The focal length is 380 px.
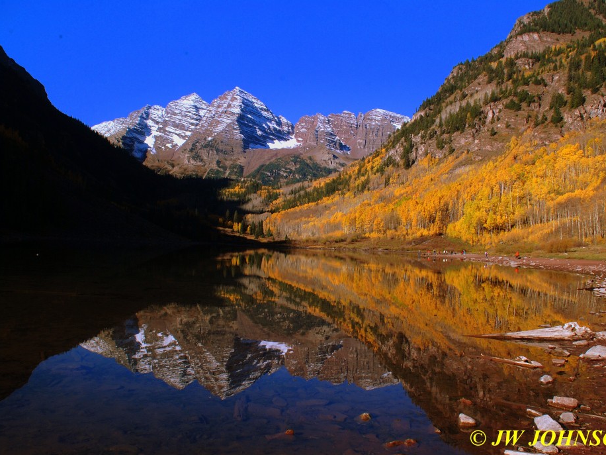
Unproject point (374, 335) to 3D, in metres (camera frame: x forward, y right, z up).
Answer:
(14.60, 2.78, -4.19)

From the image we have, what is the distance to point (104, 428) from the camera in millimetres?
6776

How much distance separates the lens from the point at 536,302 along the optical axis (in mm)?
22088

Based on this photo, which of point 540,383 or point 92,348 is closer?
point 540,383

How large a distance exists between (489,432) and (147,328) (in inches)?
463

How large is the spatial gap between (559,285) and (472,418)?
28863 mm

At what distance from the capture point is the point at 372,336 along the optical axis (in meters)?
14.4

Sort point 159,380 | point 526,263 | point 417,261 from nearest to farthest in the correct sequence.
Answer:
1. point 159,380
2. point 526,263
3. point 417,261

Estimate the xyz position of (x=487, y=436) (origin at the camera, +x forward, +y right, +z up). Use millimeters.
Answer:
(6762, 3326, -3755)

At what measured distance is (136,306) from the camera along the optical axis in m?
17.9

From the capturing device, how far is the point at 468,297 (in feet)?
80.4

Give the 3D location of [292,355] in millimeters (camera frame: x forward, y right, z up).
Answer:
(12218, -332, -4166)

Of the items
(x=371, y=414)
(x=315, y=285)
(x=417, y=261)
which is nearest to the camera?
(x=371, y=414)

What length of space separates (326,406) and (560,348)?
27.6 feet

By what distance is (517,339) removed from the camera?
43.2ft

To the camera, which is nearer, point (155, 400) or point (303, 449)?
point (303, 449)

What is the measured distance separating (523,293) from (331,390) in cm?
2236

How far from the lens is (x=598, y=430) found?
6570 mm

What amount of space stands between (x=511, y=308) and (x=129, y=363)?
18476mm

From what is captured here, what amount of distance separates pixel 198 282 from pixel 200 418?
22.8m

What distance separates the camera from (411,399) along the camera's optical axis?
8.55 meters

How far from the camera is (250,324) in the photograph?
1620cm

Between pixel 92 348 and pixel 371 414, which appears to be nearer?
pixel 371 414
